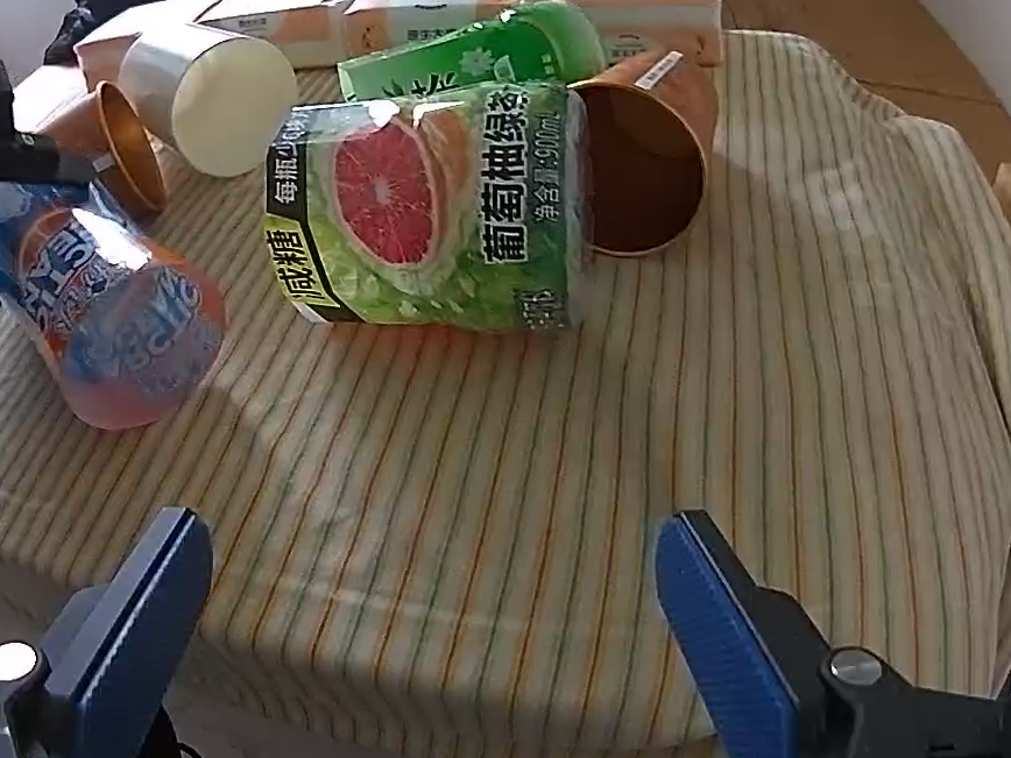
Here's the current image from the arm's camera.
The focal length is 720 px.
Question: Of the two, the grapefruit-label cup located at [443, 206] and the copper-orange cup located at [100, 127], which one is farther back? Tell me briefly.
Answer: The copper-orange cup, it's more distant.

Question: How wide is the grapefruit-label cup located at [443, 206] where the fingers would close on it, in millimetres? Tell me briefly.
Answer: Roughly 100 mm.

